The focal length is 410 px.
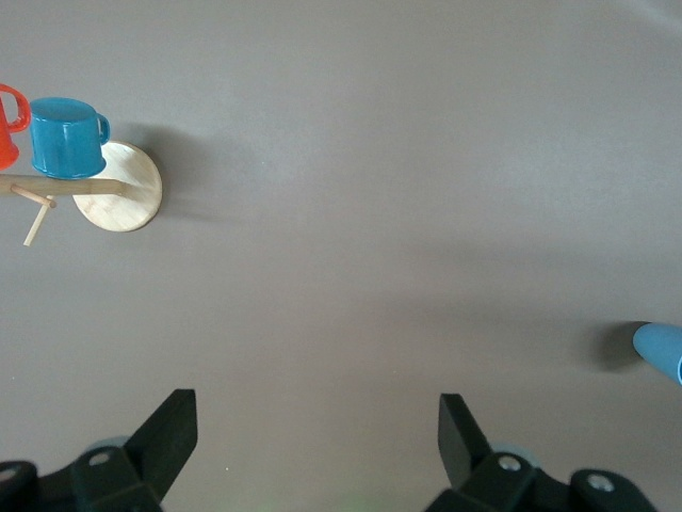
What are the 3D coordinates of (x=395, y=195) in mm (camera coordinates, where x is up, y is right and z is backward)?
(95, 76, -607)

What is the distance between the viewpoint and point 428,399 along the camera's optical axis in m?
0.66

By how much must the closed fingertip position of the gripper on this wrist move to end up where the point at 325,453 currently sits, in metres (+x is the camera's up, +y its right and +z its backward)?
(-0.257, -0.021, -0.516)

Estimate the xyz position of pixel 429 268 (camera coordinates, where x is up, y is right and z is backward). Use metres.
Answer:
(-0.012, 0.129, -0.625)

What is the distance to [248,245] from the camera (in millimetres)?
623

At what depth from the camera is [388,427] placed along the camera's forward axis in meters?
0.67

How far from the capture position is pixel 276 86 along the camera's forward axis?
583mm

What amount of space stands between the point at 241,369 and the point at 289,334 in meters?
0.10

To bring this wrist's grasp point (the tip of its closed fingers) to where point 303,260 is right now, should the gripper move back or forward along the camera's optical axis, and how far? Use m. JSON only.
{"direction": "forward", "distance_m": 0.461}

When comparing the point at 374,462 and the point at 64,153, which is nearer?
the point at 64,153

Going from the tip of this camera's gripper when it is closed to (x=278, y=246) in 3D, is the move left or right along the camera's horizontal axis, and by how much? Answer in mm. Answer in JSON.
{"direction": "left", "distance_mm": 88}

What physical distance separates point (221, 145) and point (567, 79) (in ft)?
1.64

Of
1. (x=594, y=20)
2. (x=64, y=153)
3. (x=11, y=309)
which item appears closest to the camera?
(x=64, y=153)

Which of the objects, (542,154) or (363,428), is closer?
(542,154)

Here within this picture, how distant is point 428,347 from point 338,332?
0.472ft

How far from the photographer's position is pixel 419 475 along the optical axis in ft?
2.25

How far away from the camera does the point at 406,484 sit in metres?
0.69

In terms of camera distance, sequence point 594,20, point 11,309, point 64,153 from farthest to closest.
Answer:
1. point 11,309
2. point 594,20
3. point 64,153

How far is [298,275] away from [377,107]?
0.27 metres

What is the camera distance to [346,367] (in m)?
0.65

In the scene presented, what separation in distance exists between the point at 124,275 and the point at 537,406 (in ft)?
2.25

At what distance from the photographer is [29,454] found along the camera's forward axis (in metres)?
0.69

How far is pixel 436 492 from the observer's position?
691 mm

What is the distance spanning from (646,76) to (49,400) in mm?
1034

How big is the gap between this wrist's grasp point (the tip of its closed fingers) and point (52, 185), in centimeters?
46.0

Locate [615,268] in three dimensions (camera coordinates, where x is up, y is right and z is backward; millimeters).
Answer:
(-12, 411, -621)

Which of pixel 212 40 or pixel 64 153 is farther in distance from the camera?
pixel 212 40
